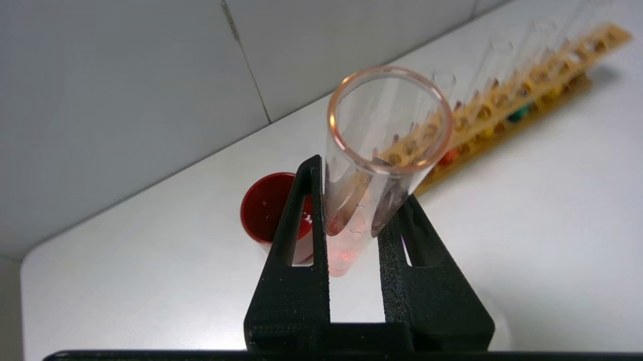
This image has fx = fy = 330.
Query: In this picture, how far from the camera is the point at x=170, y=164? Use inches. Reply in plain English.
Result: I'd estimate 18.5 inches.
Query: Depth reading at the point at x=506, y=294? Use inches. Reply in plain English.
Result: About 13.6 inches.
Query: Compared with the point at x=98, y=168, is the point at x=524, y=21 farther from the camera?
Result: yes
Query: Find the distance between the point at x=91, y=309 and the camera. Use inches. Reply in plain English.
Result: It's 16.0 inches away.
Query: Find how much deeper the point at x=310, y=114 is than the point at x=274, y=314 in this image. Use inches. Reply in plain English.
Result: 17.2 inches.
